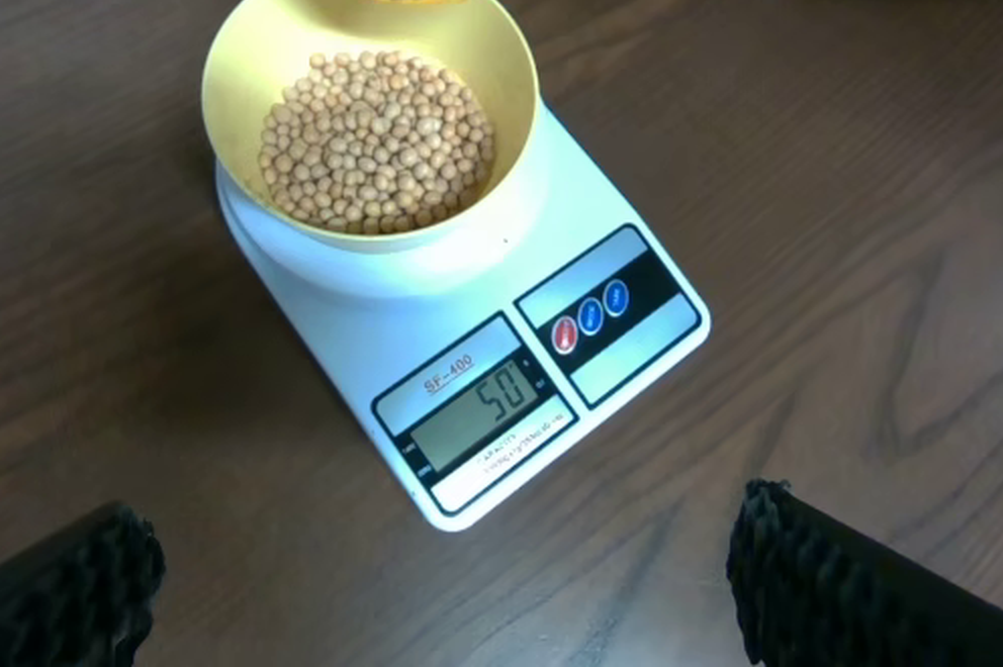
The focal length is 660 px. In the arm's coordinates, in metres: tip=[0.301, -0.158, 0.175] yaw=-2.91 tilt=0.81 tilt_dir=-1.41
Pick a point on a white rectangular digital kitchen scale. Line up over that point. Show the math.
White rectangular digital kitchen scale: pixel (482, 366)
Where the gripper would land: (406, 543)
Gap right in the image ≈ 0.028 m
Gap up in the image ≈ 0.068 m
Image right, in the arm's axes = (cos(yaw), sin(yaw)) = (cos(-2.91), sin(-2.91)) = (-0.973, -0.230)
Image up, in the arm's axes = (-sin(yaw), cos(yaw)) = (0.230, -0.973)
Move = gap right × image right + gap up × image up = 0.028 × (-0.973, -0.230) + 0.068 × (0.230, -0.973) = (-0.012, -0.073) m
Goal = tip + move = (0.301, -0.158) + (-0.012, -0.073) = (0.289, -0.231) m
Distance to move = √((-0.012)² + (-0.073)²) = 0.074 m
Lined up before moving (within 0.02 m)? 0.074 ≥ 0.02, so no
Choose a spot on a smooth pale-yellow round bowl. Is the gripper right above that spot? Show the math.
Smooth pale-yellow round bowl: pixel (302, 17)
Where the gripper would land: (406, 543)
Gap right in the image ≈ -0.048 m
Gap up in the image ≈ 0.195 m
Image right, in the arm's axes = (cos(yaw), sin(yaw)) = (cos(-2.91), sin(-2.91)) = (-0.973, -0.230)
Image up, in the arm's axes = (-sin(yaw), cos(yaw)) = (0.230, -0.973)
Move = gap right × image right + gap up × image up = -0.048 × (-0.973, -0.230) + 0.195 × (0.230, -0.973) = (0.092, -0.179) m
Goal = tip + move = (0.301, -0.158) + (0.092, -0.179) = (0.393, -0.337) m
Distance to move = √(0.092² + (-0.179)²) = 0.201 m
Lined up (within 0.02 m)? 0.201 ≥ 0.02, so no
